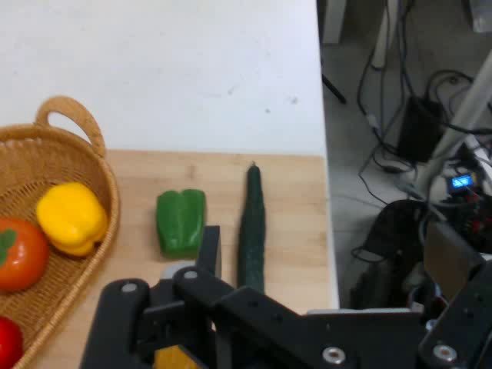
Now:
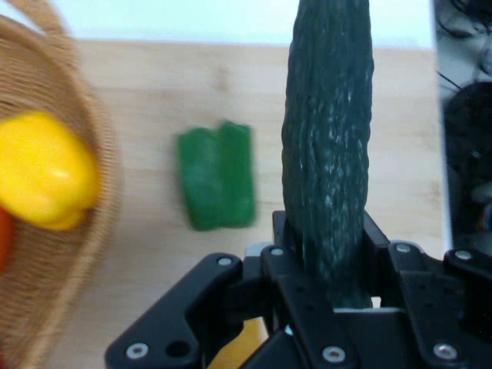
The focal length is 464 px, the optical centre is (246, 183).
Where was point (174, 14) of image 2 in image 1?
[163, 134]
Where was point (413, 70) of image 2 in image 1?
[309, 167]
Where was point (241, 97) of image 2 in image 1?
[201, 181]
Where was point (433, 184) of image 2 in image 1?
[322, 234]
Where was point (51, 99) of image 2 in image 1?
[80, 180]
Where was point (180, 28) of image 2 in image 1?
[165, 142]
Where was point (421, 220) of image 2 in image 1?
[314, 256]
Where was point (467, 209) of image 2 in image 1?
[399, 300]
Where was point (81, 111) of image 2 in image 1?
[100, 183]
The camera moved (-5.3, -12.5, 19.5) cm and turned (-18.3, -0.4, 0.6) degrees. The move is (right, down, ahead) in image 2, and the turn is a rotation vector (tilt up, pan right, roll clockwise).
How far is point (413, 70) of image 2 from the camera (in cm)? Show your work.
Same point in image 1: (309, 167)
Lens distortion: small
With the camera's turn undone = (309, 167) rotated by (18.3, 0.4, -0.6) degrees = (316, 11)
Parallax in x = 316 - 413 = -97 px
Pixels from centre = 316 - 246 = 70 px
Depth = (focal length * move right - pixels from centre * move ahead) / parallax = (464 * (-5.3) - 70 * 19.5) / (-97) = (-2459.2 - 1365) / (-97) = -3824.2 / (-97) = 39.4 cm
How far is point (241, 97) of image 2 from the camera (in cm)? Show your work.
Same point in image 1: (201, 181)
Lens distortion: small
With the camera's turn undone = (201, 181) rotated by (18.3, 0.4, -0.6) degrees = (201, 28)
Parallax in y = 28 - 97 = -69 px
Pixels from centre = 28 - 183 = -155 px
Depth = (focal length * move down - pixels from centre * move ahead) / parallax = (464 * (-12.5) - (-155) * 19.5) / (-69) = (-5800 - (-3022.5)) / (-69) = -2777.5 / (-69) = 40.3 cm
